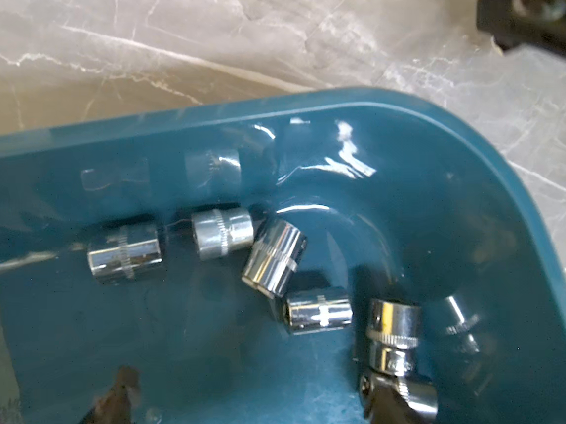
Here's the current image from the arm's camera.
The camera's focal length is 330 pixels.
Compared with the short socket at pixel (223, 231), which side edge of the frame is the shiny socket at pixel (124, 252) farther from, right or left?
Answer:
Right.
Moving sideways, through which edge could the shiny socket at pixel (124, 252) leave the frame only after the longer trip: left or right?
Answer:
Right.
